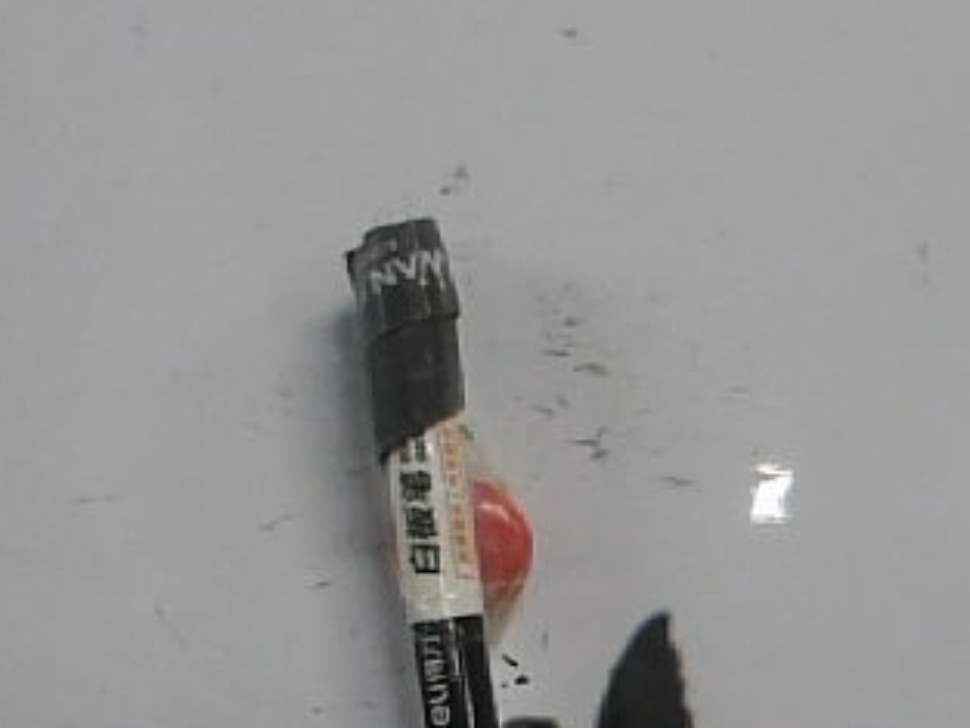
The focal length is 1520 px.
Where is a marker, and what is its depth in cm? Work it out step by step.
Location: (398, 267)
Edge pixels: (391, 522), (474, 508)
Span in the image = √((474 − 391)² + (522 − 508)²) = 84 px
Real span ≈ 1.6 cm
Distance from the camera = focal length × real span / span in the image = 1520 × 1.6 / 84 = 29.0 cm
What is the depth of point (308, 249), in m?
0.327
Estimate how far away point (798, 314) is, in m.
0.325
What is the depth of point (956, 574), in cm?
32.1
